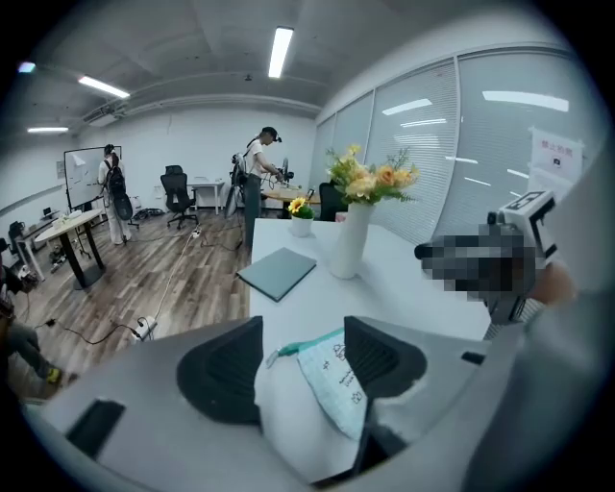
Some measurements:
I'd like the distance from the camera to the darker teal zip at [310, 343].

Roughly 0.23 meters.

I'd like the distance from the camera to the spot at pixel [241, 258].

Roughly 1.71 meters.

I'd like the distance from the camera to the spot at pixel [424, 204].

Roughly 0.94 meters.

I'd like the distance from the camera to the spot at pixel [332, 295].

Roughly 0.37 meters.

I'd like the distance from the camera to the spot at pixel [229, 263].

Roughly 1.56 meters.

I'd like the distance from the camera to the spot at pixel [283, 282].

Roughly 0.36 meters.

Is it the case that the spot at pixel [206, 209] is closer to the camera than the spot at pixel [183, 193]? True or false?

false

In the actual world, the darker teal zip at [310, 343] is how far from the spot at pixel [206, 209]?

I get 4.05 meters.

